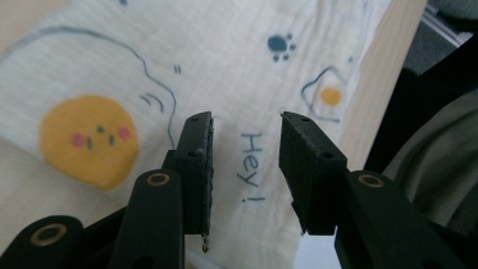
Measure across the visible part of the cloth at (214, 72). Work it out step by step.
Physical span ≈ 15.6 cm
Endpoints: (61, 9), (341, 125)
Span in pixels = √((341 − 61)² + (125 − 9)²) = 303 px
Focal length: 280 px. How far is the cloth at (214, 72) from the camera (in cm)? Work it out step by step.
Depth = focal length × physical span / span in pixels = 280 × 15.6 / 303 = 14.4 cm
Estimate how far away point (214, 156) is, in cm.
13.4
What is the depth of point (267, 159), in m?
0.14
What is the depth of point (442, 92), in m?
0.30
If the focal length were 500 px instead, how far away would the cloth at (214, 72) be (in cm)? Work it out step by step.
Depth = focal length × physical span / span in pixels = 500 × 15.6 / 303 = 25.7 cm
